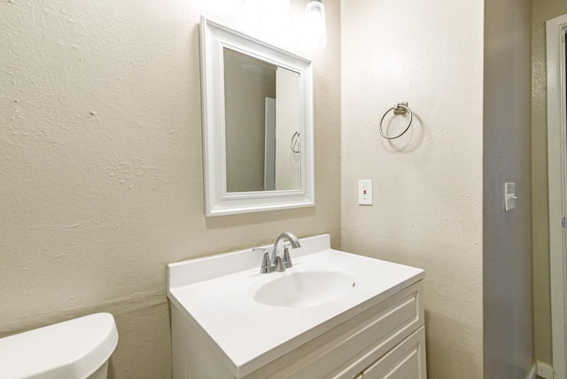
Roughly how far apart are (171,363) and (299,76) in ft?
3.88

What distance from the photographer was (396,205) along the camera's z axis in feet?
3.65

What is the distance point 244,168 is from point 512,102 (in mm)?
1254

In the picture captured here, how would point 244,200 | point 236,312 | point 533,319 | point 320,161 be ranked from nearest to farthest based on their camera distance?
point 236,312
point 244,200
point 320,161
point 533,319

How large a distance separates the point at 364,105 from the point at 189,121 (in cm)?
81

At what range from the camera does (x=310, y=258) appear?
1.11 meters

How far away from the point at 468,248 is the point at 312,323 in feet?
2.27

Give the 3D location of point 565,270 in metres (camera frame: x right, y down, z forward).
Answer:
(1.52, 0.43, 1.38)

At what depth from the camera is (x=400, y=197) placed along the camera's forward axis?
1.10 meters

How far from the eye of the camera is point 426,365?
101cm

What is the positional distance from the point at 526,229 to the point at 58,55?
210cm

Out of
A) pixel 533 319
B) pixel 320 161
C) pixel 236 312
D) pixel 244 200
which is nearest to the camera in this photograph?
pixel 236 312

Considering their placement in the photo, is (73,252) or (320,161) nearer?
(73,252)

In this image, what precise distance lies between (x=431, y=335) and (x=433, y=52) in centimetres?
111

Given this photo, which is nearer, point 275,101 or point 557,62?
point 275,101

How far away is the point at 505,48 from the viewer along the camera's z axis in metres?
1.07

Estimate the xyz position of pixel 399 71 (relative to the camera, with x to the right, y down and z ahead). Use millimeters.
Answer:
(493, -502, 1087)

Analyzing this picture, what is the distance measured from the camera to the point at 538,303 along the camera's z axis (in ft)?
4.80

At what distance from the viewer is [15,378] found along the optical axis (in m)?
0.44

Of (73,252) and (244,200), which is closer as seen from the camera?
(73,252)

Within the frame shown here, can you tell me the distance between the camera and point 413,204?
1059 millimetres

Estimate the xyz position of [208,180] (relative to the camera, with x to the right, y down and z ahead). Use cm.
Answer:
(-26, -3, 88)

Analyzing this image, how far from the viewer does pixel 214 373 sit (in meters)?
0.56
